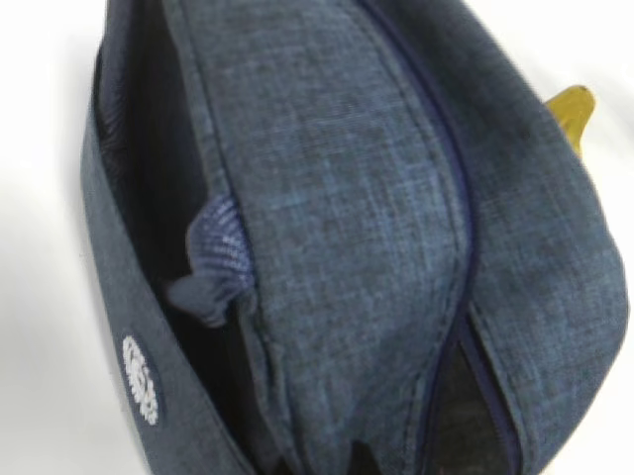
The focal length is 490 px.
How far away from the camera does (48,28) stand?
339 millimetres

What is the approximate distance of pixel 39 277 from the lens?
0.858 feet

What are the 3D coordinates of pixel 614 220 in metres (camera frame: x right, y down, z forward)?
(0.243, -0.001, 0.402)

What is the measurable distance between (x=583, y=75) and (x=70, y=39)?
1.512 feet

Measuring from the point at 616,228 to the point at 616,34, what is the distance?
0.910 feet

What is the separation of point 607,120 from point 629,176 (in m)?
0.06

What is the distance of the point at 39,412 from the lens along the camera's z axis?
0.23 meters

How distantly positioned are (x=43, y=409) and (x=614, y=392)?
0.35 meters

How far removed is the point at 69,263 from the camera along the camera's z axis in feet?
0.89

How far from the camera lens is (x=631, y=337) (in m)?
0.36

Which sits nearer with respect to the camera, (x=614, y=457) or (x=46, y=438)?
(x=46, y=438)

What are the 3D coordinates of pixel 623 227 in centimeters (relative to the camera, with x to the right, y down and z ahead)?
(25.0, 0.4, 40.1)

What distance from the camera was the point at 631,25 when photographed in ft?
1.86

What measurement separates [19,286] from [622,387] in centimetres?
38.1

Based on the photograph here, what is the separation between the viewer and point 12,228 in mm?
269

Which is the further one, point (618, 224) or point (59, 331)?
point (618, 224)

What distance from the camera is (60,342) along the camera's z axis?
25.0 cm

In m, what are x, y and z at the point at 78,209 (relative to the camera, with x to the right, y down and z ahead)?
(-0.139, -0.007, 0.286)

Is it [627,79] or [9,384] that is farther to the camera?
[627,79]

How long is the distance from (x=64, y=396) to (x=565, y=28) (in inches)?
22.03

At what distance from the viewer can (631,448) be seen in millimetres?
315

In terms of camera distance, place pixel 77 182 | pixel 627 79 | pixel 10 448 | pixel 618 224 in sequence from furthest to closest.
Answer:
pixel 627 79
pixel 618 224
pixel 77 182
pixel 10 448

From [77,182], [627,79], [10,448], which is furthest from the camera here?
[627,79]
